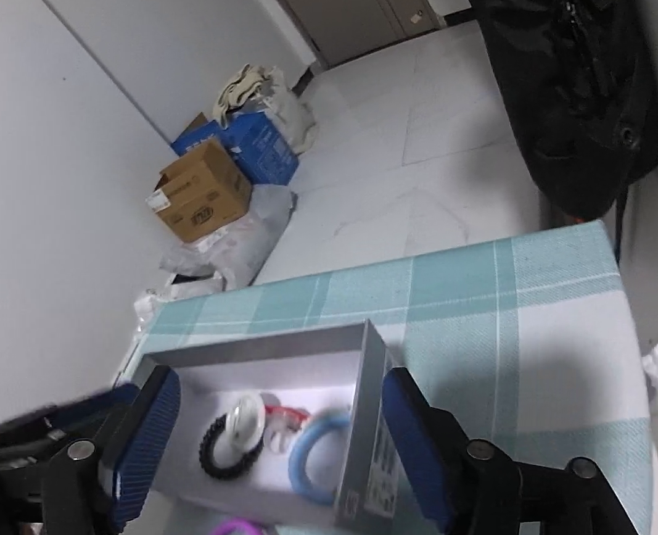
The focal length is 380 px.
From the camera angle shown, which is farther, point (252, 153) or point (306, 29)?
point (306, 29)

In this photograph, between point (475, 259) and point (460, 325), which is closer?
point (460, 325)

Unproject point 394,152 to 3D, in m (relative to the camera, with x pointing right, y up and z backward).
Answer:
(0.224, 0.382, -1.219)

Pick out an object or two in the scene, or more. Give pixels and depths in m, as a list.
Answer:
- blue box (261, 147): 1.299 m
- brown cardboard box (205, 197): 1.088 m

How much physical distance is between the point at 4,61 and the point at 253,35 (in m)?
1.44

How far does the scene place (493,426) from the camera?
168mm

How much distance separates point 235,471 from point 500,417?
0.16 metres

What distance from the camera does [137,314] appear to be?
106.0cm

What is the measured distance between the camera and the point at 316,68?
7.569 feet

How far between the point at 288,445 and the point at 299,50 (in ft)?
8.27

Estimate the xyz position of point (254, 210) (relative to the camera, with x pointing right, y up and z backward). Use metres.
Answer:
(-0.230, 0.177, -1.160)

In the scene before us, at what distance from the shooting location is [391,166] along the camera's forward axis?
1.17 meters

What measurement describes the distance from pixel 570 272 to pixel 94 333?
113.5 centimetres

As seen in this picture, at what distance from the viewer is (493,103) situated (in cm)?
113.6

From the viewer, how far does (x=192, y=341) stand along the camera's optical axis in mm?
341

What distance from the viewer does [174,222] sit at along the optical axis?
3.731 ft

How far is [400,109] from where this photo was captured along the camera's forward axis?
4.644 ft

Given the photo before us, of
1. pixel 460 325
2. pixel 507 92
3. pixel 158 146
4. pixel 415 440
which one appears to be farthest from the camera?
pixel 158 146
